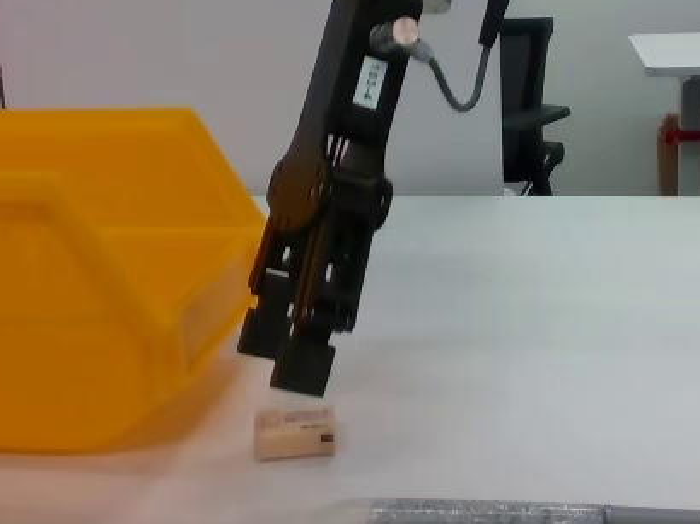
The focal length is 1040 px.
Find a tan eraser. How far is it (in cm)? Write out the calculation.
Pixel: (296, 429)
Opposite edges: (255, 436), (335, 430)
Size in the image = √((335 − 255)² + (436 − 430)²) = 80 px
Physical size ≈ 3.1 cm
Distance = focal length × physical size ÷ size in the image = 1040 × 3.1 ÷ 80 = 40.3 cm
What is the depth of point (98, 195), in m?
0.523
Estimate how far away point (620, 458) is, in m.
0.407
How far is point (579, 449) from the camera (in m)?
0.415
